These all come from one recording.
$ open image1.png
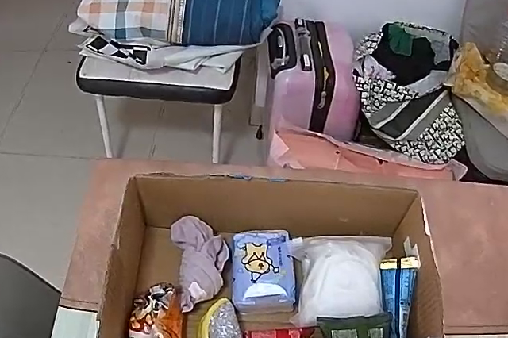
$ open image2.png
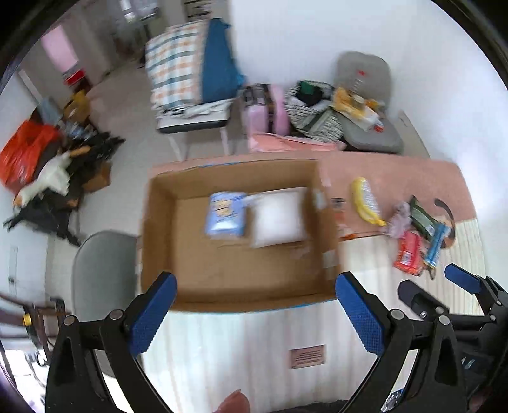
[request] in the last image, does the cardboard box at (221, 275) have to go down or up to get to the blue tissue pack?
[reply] up
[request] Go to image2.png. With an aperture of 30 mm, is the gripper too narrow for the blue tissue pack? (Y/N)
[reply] Y.
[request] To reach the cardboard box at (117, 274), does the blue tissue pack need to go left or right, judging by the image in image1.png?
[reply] left
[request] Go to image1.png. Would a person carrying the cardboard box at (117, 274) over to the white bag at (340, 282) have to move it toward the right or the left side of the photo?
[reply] right
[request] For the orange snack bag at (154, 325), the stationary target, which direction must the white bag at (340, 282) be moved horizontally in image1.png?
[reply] left
